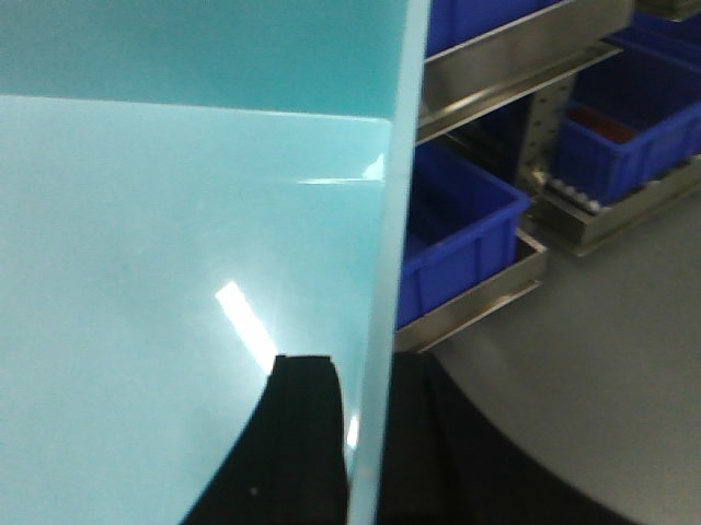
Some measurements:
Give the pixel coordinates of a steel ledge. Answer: (482, 301)
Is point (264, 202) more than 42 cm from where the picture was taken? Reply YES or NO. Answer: NO
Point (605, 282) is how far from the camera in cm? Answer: 136.2
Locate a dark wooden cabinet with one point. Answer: not visible
